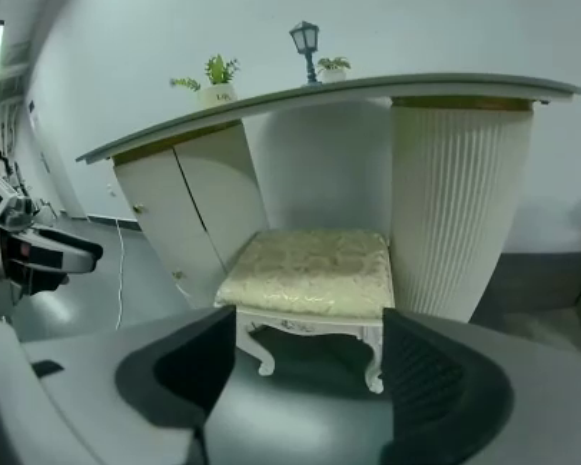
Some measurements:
Is the stool at pixel (308, 263) in front of the spot at (304, 150), as seen from the camera?
A) No
B) Yes
B) Yes
Is the spot at (205, 189) in front of the spot at (221, 255), as seen from the camera?
A) No
B) Yes
B) Yes
Is the spot at (311, 321) in front of the spot at (368, 62), as seen from the camera?
A) Yes
B) No
A) Yes
Is the spot at (425, 158) in front of the spot at (369, 258), as seen from the camera?
A) No
B) Yes
B) Yes
How far is the spot at (304, 150) from the spot at (205, 189)?
A) 26.8 centimeters
B) 47.2 centimeters
B) 47.2 centimeters
